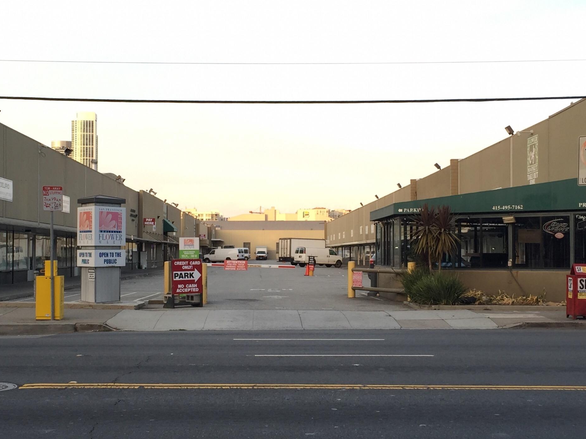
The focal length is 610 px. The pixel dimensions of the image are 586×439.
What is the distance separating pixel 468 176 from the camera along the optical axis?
38118mm

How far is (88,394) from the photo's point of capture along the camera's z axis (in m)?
8.30

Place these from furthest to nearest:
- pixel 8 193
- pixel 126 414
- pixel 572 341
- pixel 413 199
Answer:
pixel 413 199 > pixel 8 193 > pixel 572 341 > pixel 126 414

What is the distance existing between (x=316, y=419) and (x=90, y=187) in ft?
119

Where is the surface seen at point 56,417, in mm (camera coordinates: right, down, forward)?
(-2829, 2366, 7208)

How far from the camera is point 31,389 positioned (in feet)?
28.1

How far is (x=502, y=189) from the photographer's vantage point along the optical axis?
2119cm

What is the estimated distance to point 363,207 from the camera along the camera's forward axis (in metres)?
67.6

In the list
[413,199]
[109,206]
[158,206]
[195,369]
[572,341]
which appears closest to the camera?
[195,369]

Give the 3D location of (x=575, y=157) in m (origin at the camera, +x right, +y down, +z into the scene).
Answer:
(11.63, -2.55, 25.60)

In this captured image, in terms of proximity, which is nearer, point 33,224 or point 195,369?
point 195,369

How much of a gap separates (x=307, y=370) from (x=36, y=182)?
82.3 ft

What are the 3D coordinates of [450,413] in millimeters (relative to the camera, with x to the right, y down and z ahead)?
(1938, 2389, 7529)

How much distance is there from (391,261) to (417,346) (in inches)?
488

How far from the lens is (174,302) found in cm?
1935

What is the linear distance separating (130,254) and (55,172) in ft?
71.3

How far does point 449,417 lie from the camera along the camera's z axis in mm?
7352

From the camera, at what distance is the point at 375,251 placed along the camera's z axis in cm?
2948

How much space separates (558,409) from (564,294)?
45.4ft

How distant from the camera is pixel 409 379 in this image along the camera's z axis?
942 centimetres

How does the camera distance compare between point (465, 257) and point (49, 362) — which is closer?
point (49, 362)

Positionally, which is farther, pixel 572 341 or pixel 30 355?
pixel 572 341

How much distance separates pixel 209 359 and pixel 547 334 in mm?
8623
